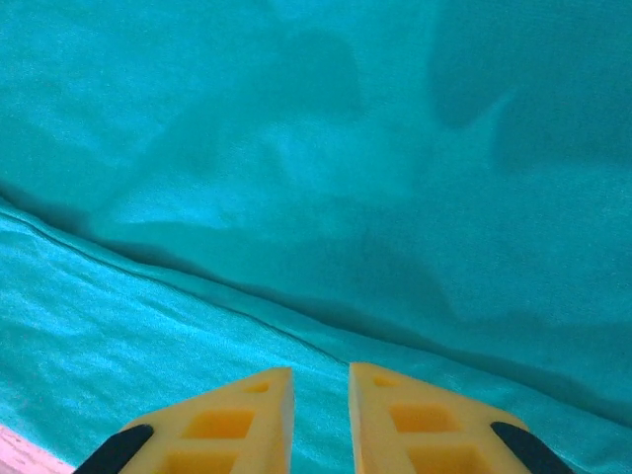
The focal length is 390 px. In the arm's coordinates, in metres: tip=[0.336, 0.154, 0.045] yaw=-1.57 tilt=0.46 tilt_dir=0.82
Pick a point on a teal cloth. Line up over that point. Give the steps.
Teal cloth: pixel (253, 187)
Where the gripper would land: (350, 341)
Error right in the image: about -0.030 m
Error up in the image: about 0.047 m
Image right, in the arm's axes = (cos(yaw), sin(yaw)) = (cos(-1.57), sin(-1.57)) = (0.001, -1.000)
Image up, in the arm's axes = (-sin(yaw), cos(yaw)) = (1.000, 0.001)
Move = error right * image right + error up * image up = -0.030 * (0.001, -1.000) + 0.047 * (1.000, 0.001) = (0.047, 0.030) m
Goal = tip + move = (0.336, 0.154) + (0.047, 0.030) = (0.383, 0.184) m
Distance to move = sqrt(0.047^2 + 0.030^2) = 0.056 m
Lined up to begin with (within 0.02 m)? 0.056 >= 0.02, so no
